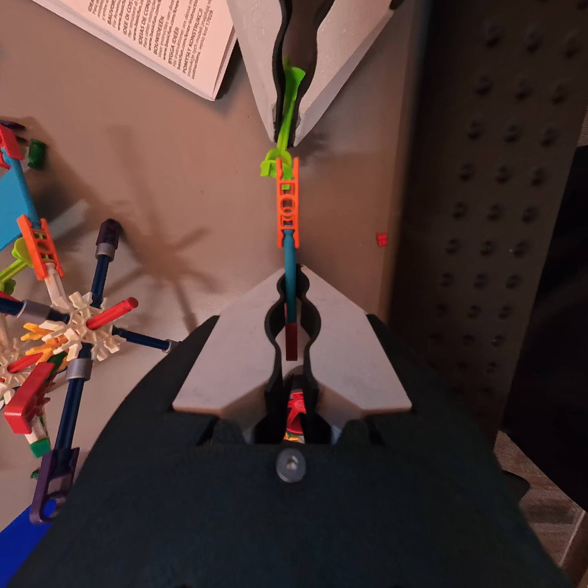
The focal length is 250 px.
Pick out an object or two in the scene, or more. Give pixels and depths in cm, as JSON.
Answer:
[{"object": "white snowflake hub", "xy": [82, 331], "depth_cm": 12.6}, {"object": "orange ladder-shaped connector", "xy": [288, 203], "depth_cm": 12.4}, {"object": "teal rod", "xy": [289, 280], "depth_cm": 12.0}, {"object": "green rod", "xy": [284, 127], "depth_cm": 12.7}]

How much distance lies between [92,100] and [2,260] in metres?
0.131

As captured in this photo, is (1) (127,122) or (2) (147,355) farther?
(2) (147,355)

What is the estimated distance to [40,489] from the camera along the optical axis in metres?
0.093

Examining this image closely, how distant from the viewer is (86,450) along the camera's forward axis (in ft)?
0.723

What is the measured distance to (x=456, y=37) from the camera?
133mm

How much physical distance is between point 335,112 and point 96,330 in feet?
0.627

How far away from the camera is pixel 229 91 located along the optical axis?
0.155 m

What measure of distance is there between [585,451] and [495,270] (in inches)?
8.27

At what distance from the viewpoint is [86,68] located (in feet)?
0.495

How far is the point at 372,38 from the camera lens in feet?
0.307

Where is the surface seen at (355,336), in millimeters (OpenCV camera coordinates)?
(21, 15, 85)

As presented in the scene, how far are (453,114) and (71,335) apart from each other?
9.29 inches

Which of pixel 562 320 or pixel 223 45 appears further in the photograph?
pixel 562 320

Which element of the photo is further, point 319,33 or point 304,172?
point 304,172

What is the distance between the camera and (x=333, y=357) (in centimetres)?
7.8

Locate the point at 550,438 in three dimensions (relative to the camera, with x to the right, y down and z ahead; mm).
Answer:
(259, 146, 249)

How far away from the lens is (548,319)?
224mm
